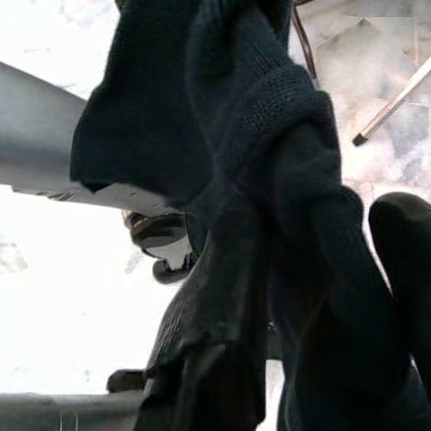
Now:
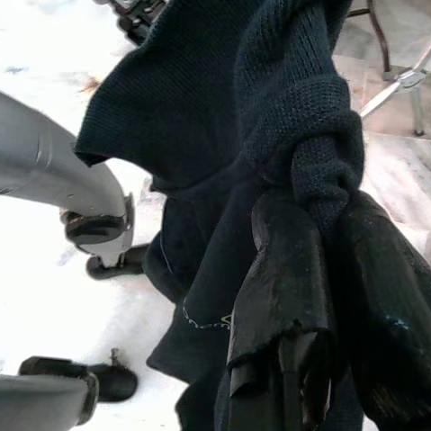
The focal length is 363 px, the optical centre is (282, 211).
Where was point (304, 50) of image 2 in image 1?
moved
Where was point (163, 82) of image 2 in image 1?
on the gripper
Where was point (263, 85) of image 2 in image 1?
on the gripper
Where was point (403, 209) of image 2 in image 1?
out of view
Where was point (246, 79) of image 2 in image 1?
on the gripper
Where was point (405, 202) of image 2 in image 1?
out of view
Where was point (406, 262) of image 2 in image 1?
on the gripper
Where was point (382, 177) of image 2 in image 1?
out of view
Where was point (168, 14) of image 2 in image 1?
on the gripper
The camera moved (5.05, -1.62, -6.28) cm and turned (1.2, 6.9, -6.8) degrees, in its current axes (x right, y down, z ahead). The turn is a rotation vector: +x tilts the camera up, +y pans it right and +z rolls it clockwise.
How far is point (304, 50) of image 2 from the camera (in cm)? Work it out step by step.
Match in image 1: it moved, so can't triangulate
Estimated depth ≈ 8.0 cm
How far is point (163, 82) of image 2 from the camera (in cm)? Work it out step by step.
Match in image 1: it moves with the camera, so can't triangulate
Estimated depth ≈ 11.5 cm
